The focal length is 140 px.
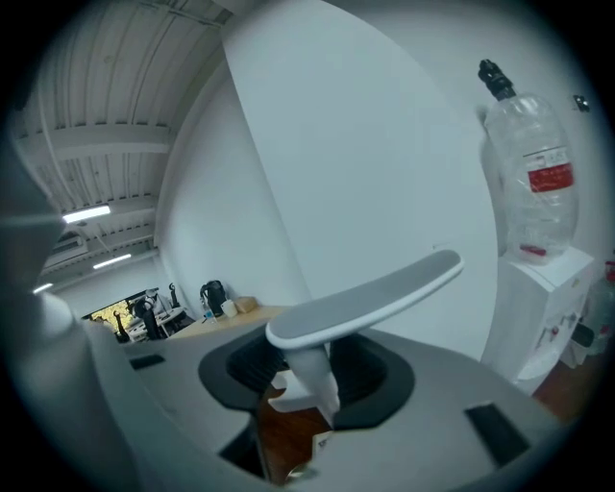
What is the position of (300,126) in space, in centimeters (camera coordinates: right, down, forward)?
(-1.6, -32.9, 34.1)

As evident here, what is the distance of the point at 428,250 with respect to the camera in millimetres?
273

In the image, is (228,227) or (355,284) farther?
(228,227)

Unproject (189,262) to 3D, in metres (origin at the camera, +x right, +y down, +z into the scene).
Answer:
(-1.724, 0.290, 1.797)

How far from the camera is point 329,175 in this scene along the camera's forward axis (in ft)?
1.128

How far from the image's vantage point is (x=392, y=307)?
60mm

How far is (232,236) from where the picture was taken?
41.14 inches

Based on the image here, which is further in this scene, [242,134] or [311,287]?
[242,134]

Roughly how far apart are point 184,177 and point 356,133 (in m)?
1.907

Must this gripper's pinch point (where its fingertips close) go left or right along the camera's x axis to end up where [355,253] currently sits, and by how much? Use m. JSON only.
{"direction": "right", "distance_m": 0.133}

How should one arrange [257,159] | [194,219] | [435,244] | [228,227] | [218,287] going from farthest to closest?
[194,219]
[218,287]
[228,227]
[257,159]
[435,244]

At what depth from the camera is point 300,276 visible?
800 mm

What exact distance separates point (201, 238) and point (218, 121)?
1.148m

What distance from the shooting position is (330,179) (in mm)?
345

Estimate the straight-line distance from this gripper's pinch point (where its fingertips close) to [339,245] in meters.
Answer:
0.290

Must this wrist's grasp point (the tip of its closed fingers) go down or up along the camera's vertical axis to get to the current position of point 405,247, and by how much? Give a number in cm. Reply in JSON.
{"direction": "up", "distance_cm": 4.3}

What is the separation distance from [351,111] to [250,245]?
90.8cm

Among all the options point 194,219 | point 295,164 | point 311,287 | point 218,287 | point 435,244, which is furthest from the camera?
point 194,219

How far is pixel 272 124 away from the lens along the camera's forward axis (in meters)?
0.378

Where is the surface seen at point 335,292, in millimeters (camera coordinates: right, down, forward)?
(89, 148, 415)

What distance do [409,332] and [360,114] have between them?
59.1 centimetres

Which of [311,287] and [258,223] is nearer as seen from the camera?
[311,287]

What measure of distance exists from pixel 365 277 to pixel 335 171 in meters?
0.282

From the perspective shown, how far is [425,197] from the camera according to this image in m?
0.253

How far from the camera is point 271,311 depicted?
0.919 metres

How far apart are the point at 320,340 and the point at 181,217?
7.623 ft

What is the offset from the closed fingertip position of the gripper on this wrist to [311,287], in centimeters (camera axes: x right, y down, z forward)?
(2.5, 9.0, 34.7)
